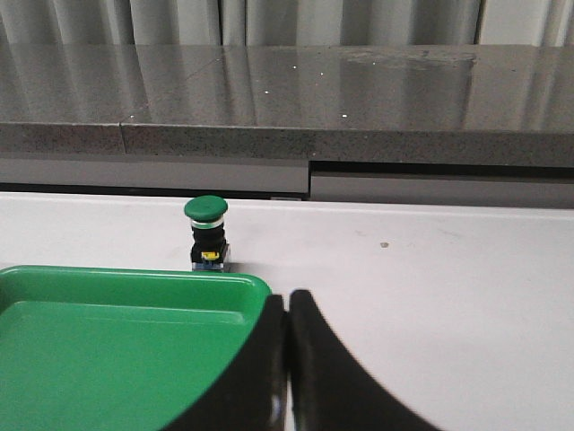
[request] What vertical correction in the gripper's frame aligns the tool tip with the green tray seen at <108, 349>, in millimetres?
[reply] 153 mm down
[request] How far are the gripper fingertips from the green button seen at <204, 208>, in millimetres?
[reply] 277 mm
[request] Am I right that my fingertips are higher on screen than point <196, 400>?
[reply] Yes
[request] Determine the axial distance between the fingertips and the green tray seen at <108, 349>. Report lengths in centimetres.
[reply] 18.2 cm
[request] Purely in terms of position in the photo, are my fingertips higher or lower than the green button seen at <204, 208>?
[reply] Lower
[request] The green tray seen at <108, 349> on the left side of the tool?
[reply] Yes
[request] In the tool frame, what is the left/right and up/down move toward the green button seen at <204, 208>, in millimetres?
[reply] 74 mm left, 66 mm down
